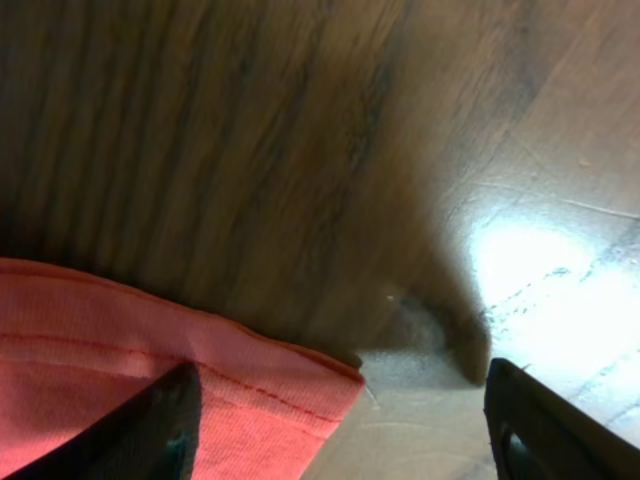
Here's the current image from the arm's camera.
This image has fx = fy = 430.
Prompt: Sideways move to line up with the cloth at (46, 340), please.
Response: 2.4 inches left

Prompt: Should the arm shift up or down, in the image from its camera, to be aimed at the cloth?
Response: up

